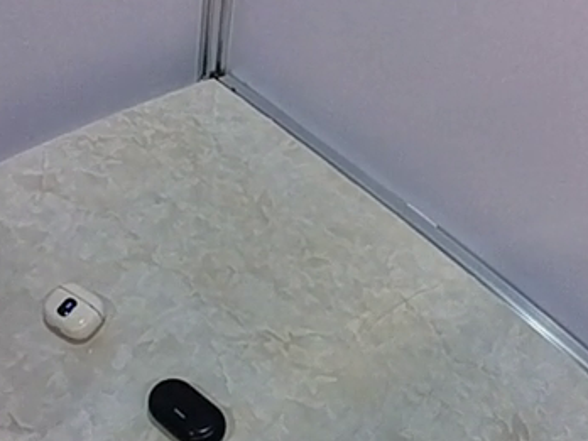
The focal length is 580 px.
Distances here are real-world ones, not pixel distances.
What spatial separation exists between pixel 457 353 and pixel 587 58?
294mm

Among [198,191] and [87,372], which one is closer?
[87,372]

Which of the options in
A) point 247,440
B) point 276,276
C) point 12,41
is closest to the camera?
point 247,440

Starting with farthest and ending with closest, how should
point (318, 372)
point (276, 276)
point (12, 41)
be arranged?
point (12, 41), point (276, 276), point (318, 372)

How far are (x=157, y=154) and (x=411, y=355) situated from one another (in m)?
0.367

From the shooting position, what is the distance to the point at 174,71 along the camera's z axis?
0.809 m

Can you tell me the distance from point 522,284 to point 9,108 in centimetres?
63.6

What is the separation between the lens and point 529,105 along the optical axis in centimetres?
50.3

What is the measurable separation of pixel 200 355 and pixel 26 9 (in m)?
0.437

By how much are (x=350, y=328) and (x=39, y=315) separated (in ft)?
0.932

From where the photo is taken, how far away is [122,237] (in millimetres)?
560

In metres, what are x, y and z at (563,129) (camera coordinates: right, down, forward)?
(0.245, -0.088, 0.486)

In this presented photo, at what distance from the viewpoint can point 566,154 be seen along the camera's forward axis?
19.41 inches

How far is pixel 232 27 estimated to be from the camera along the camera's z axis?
2.574 feet

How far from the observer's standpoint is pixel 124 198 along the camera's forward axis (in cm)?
60.0

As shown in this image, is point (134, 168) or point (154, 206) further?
point (134, 168)

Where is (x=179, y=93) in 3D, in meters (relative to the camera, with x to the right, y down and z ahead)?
(-0.154, -0.171, 0.757)

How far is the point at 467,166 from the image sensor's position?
1.927 feet

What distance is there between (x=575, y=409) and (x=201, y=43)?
68.0cm

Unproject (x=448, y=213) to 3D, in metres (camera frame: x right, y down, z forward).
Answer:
(0.173, -0.009, 0.633)

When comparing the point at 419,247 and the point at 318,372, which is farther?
the point at 419,247

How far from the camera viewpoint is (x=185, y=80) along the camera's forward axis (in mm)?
832

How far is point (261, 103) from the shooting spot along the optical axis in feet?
2.525
